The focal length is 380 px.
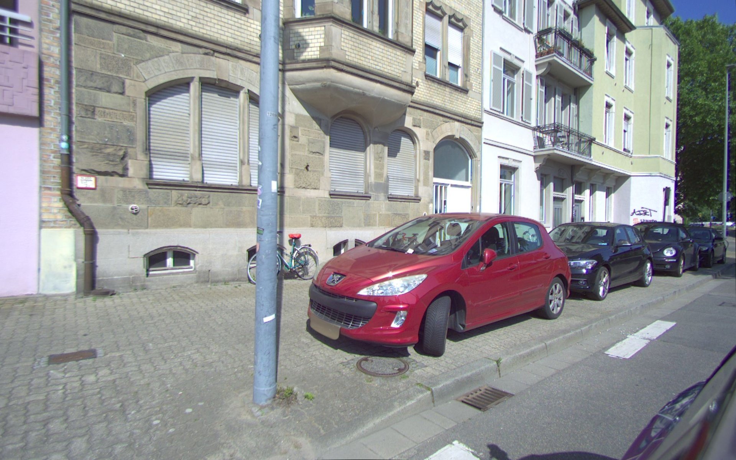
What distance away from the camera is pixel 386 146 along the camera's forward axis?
9943 mm

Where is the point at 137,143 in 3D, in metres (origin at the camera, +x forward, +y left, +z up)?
(6.37, 3.77, 1.33)

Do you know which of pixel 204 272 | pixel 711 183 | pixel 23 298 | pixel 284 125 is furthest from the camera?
pixel 711 183

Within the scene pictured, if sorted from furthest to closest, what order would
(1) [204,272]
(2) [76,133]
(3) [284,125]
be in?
(1) [204,272] → (2) [76,133] → (3) [284,125]

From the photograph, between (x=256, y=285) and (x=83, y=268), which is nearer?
(x=83, y=268)

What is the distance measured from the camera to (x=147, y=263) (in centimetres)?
663

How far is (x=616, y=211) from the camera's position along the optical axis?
21645 mm

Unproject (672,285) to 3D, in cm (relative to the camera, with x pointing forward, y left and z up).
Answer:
(881, -717, -133)

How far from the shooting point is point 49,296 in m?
5.61

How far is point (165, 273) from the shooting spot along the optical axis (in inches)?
264

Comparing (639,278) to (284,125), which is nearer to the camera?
(284,125)

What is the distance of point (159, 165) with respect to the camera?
22.1 ft

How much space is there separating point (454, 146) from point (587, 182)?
32.6ft

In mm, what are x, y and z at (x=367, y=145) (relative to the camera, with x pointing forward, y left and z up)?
(9659, -109, 1958)

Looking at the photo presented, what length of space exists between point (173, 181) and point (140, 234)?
3.38ft

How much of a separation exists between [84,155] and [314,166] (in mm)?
4155

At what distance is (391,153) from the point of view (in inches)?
404

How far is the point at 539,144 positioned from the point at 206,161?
13.1 meters

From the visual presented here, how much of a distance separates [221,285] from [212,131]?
282 centimetres

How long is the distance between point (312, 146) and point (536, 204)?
10674 millimetres

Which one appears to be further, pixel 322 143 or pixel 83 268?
pixel 322 143

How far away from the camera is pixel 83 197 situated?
5912 mm

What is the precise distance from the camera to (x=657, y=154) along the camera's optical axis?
822 inches
